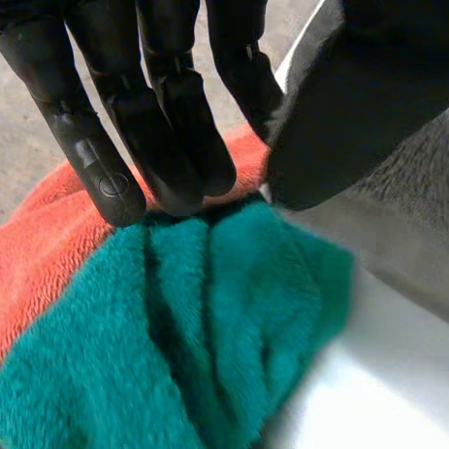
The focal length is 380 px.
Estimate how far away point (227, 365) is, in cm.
16.2
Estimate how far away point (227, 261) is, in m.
0.194
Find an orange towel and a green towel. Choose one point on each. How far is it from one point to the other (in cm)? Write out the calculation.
Orange towel: at (13, 272), depth ≈ 20.4 cm
Green towel: at (183, 333), depth ≈ 16.6 cm
Offset across the image ≈ 9.8 cm
Depth offset = 20.4 - 16.6 = 3.8 cm
Straight-line distance = √(offset across the image² + depth offset²) = √(9.8² + 3.8²) = 10.5 cm
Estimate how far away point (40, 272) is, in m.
0.183
